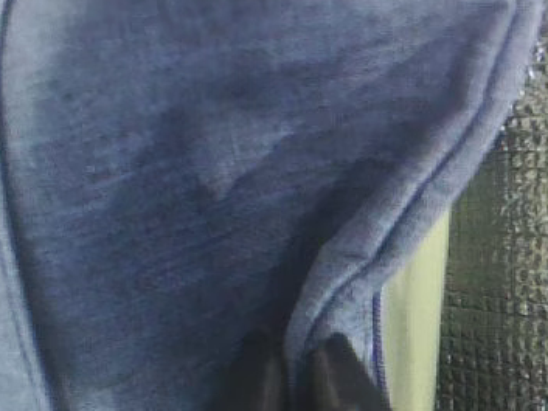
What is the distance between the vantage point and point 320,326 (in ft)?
0.338

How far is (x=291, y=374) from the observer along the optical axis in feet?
0.337

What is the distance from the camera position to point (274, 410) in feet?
0.314

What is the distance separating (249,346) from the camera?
111mm

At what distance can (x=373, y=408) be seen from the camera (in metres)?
0.093

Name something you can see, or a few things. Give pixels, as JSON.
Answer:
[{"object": "lunch bag", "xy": [174, 151]}, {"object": "pale green strip", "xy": [413, 337]}]

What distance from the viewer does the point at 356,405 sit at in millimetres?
93
